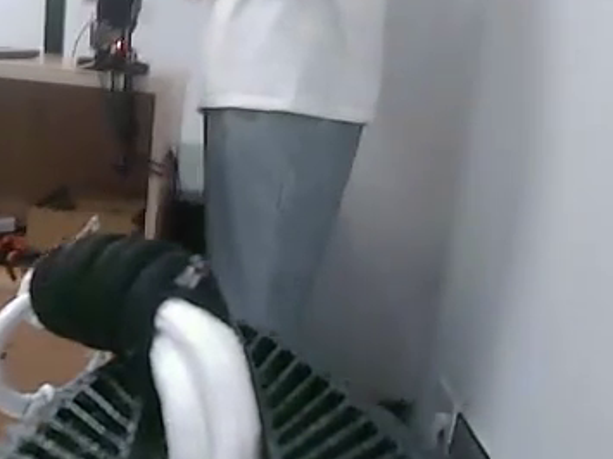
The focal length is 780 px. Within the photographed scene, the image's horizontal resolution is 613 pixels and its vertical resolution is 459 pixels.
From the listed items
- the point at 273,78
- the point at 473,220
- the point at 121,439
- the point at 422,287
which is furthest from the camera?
the point at 422,287

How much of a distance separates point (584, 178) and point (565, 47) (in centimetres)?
22.4

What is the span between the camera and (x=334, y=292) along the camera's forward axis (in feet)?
6.205

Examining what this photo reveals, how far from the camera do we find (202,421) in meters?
0.111

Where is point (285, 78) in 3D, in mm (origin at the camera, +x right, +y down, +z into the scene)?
(-28, -207, 1063)

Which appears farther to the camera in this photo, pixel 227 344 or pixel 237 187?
pixel 237 187

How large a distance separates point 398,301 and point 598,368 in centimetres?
81.3

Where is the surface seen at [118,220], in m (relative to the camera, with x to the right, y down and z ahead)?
(-0.351, -0.018, 1.444)

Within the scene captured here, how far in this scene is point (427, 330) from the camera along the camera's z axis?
187.2cm

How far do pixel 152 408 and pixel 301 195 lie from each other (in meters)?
0.995

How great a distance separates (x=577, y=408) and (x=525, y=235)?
311 millimetres

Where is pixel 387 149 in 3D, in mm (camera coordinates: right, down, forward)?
(184, -183, 1788)

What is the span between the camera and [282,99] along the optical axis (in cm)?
106.6

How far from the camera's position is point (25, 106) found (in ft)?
4.734

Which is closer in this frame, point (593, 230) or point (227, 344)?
point (227, 344)

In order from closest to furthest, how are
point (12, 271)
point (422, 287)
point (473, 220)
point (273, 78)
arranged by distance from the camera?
1. point (273, 78)
2. point (12, 271)
3. point (473, 220)
4. point (422, 287)

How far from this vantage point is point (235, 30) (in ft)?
3.496

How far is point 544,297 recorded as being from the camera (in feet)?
4.077

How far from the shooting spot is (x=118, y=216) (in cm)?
146.0

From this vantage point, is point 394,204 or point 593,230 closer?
point 593,230

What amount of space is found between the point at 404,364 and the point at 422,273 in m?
0.234

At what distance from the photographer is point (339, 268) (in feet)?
6.151

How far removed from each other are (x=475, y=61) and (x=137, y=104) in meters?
0.692
